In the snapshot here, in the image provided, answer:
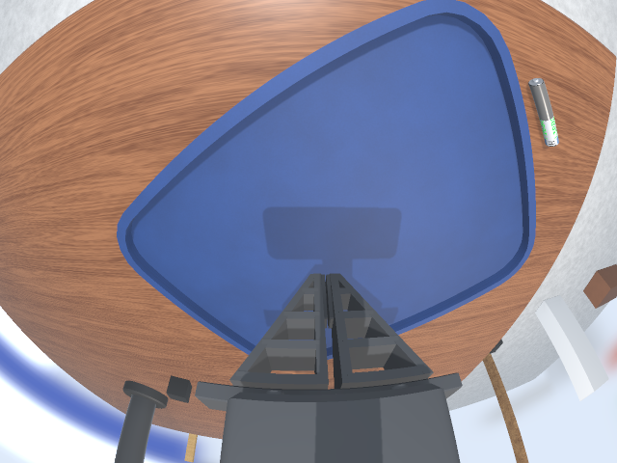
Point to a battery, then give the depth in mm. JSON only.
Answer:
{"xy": [544, 111], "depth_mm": 95}

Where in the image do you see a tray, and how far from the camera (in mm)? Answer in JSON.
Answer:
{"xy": [351, 181], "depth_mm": 131}

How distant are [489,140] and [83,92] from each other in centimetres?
23.2

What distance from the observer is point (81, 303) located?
20.5cm

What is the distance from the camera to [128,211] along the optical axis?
0.128m

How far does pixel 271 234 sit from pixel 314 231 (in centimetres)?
2.5

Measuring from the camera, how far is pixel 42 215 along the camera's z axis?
5.47 inches

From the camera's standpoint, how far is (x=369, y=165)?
0.125 metres

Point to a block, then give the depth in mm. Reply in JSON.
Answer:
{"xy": [179, 389], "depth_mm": 281}

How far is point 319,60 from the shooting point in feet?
0.293

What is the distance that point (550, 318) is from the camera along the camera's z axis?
139.9 centimetres

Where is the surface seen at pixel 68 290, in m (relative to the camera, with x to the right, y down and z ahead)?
(-0.261, 0.065, 0.194)

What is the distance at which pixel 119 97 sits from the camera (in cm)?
10.0

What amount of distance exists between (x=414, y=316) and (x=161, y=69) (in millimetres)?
242

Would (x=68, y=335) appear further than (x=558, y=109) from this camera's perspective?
Yes

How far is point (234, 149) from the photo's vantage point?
120mm

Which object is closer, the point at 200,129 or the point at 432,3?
the point at 432,3

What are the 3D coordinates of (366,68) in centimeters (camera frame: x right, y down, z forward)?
(2.6, -7.2, 9.8)

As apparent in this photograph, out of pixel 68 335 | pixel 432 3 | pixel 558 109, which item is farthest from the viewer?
pixel 68 335

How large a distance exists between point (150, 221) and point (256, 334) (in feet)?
0.423
